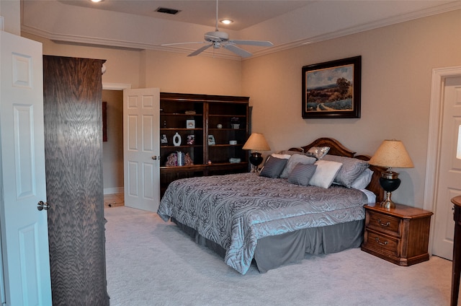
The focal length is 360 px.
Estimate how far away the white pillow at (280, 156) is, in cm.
561.3
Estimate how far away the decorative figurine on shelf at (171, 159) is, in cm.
632.0
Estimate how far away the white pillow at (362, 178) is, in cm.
458.2
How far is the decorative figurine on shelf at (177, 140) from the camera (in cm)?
644.1
